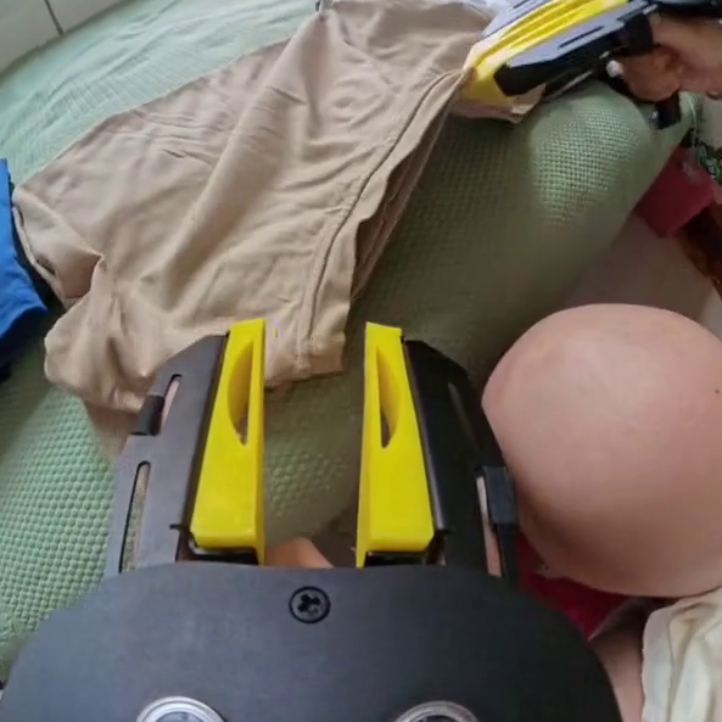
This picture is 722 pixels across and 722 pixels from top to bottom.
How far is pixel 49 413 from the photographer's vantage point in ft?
0.69

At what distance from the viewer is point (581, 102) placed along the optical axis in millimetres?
344

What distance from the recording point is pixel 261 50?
348 mm

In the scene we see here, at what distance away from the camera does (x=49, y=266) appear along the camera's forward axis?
0.21 m

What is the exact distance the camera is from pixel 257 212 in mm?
268

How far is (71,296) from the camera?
21.6 cm

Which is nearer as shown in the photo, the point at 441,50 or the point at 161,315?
the point at 161,315

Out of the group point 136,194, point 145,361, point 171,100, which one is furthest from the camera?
point 171,100

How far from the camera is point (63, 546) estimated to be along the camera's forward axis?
0.18 m

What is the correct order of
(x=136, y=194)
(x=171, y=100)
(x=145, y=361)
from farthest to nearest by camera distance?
1. (x=171, y=100)
2. (x=136, y=194)
3. (x=145, y=361)

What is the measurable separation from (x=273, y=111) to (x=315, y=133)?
5.9 centimetres

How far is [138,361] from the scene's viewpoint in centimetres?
21.1

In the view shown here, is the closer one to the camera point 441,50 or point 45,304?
point 45,304

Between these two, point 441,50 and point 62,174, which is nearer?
point 62,174

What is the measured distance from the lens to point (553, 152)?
31.3cm

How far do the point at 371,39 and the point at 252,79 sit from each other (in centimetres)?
17.9

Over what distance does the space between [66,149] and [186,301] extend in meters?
0.29

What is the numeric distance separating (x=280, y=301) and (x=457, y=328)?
0.460 ft

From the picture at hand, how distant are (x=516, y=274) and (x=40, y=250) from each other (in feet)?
1.43

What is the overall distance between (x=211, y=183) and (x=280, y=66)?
0.21 metres

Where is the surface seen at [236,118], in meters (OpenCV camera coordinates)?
(-0.129, -0.267, 0.301)

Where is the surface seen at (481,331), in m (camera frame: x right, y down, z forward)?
(0.102, -0.024, 0.279)

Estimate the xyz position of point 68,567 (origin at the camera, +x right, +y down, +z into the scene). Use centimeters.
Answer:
(-22.5, 17.1, 17.7)
